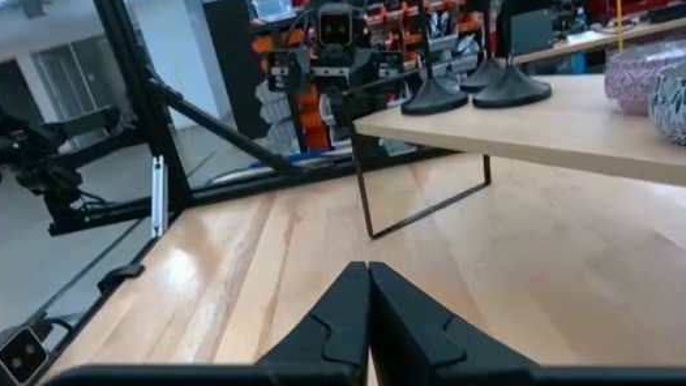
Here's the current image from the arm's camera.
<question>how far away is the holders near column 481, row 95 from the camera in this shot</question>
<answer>39.7 cm</answer>
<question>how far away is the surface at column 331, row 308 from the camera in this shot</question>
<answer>7.7 cm</answer>
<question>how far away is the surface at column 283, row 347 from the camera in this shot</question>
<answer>6.3 cm</answer>
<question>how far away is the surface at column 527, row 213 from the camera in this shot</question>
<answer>49.9 cm</answer>
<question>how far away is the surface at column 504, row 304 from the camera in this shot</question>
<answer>35.8 cm</answer>
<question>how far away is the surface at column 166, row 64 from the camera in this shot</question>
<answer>473.5 cm</answer>
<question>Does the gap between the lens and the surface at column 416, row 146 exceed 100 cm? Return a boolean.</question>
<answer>false</answer>
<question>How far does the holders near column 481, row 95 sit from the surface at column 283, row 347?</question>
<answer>37.8 cm</answer>
